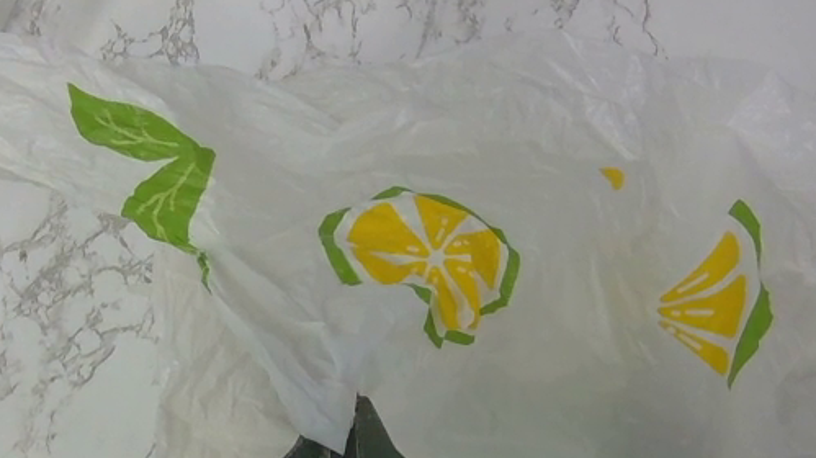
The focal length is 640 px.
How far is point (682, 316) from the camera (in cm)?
32.8
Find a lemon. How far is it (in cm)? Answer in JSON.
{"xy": [713, 311], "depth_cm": 32.6}
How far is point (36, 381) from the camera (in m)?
0.376
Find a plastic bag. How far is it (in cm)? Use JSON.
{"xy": [564, 247], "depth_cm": 33.1}
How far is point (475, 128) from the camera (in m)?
0.343
